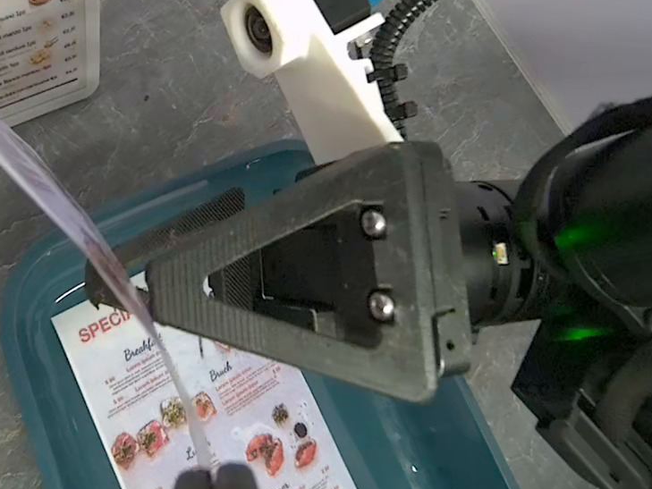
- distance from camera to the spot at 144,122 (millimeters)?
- Approximately 438 millimeters.
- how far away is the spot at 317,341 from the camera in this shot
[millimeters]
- Roughly 163 millimeters.
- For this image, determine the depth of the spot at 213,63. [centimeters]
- Roughly 48.0 centimeters from the viewpoint.
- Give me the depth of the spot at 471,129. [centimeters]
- About 59.8 centimeters from the camera.
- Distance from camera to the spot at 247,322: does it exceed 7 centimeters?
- yes
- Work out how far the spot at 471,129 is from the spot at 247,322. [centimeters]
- Estimated: 48.2 centimeters.
